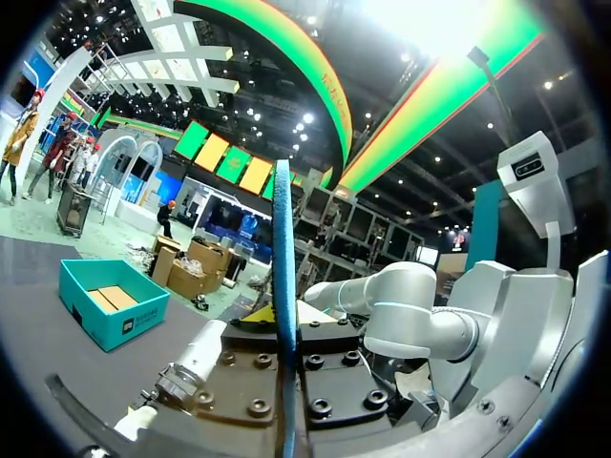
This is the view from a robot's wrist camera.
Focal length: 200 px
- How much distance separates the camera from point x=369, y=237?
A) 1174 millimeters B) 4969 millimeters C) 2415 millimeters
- C)
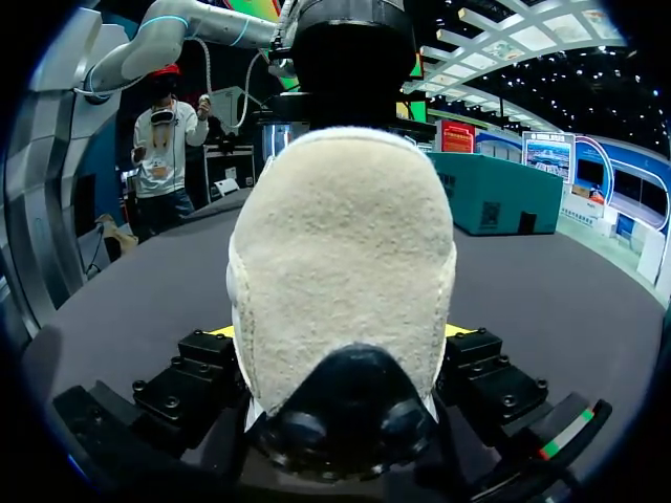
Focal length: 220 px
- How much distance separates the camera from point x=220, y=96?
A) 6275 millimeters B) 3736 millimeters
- B)
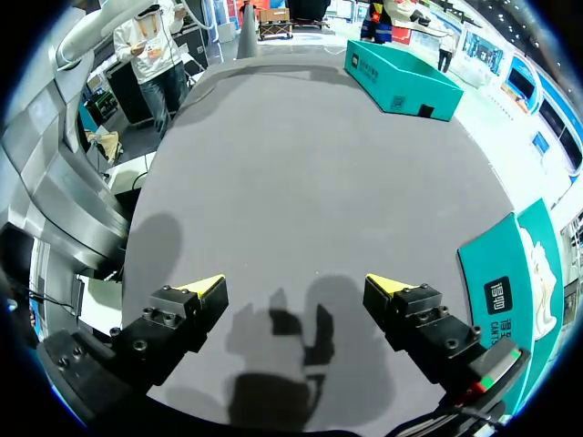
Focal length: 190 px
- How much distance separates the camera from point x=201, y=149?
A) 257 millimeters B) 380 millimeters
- B)
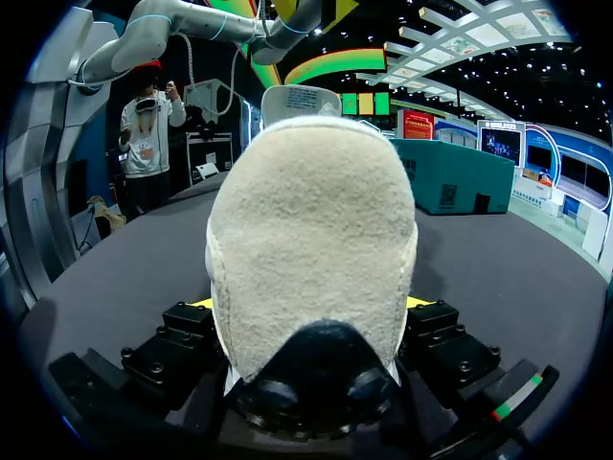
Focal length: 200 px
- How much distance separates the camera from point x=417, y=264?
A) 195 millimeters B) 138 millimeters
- A)
